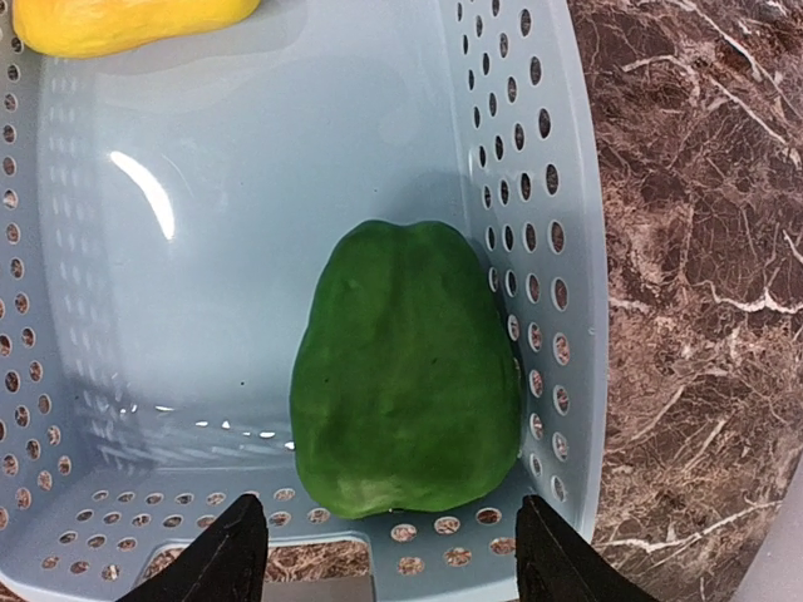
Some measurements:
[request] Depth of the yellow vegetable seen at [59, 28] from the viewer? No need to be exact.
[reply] 0.10 m
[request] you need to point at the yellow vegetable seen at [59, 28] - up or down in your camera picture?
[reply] up
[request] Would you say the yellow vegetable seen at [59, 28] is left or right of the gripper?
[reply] left
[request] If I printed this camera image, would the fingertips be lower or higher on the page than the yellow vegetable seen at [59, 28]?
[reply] lower
